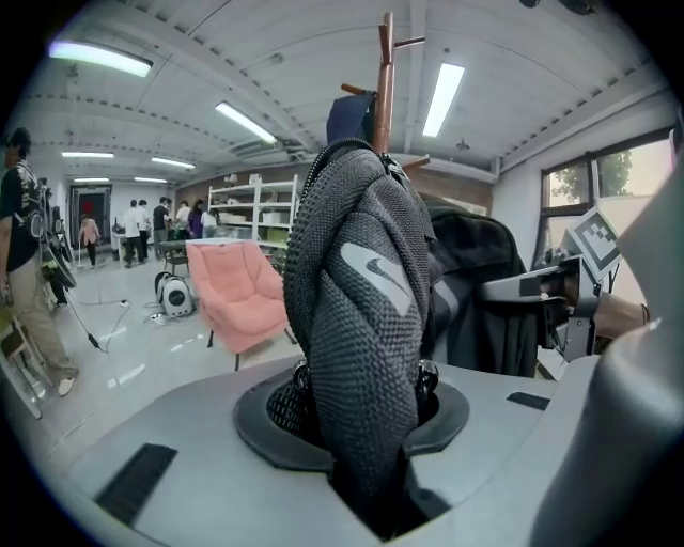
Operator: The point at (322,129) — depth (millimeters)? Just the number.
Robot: 2405
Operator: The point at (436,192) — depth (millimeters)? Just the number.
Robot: 2777
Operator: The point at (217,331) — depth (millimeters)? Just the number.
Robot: 931
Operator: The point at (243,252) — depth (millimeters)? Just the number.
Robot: 1312
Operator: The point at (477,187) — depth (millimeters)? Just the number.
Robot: 2536
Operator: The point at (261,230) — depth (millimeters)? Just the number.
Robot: 3328
